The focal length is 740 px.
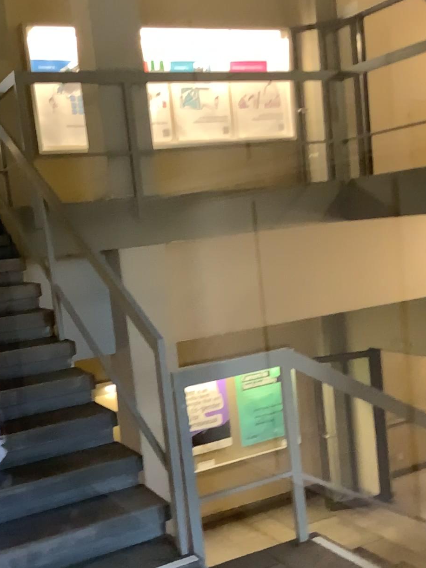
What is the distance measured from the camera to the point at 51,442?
358 cm

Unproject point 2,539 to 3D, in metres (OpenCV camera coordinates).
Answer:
(-0.91, 1.10, 3.11)

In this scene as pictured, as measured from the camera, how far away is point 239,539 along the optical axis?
11.7ft

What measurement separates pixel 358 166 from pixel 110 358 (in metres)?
1.58

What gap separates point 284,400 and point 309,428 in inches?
6.7

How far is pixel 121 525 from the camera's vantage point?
3.32 metres

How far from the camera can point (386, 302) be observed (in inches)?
111

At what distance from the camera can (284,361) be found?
10.9 ft

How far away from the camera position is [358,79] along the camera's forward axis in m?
2.86

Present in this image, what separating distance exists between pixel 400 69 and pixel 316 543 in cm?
212

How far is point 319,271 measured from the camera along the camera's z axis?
3.08 metres

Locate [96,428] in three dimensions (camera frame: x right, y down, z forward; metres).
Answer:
(-0.59, 0.74, 3.73)

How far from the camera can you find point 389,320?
2.89 meters

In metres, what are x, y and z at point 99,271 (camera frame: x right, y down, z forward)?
(-0.54, -0.06, 3.54)

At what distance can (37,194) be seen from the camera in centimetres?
433

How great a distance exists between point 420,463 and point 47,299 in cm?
249
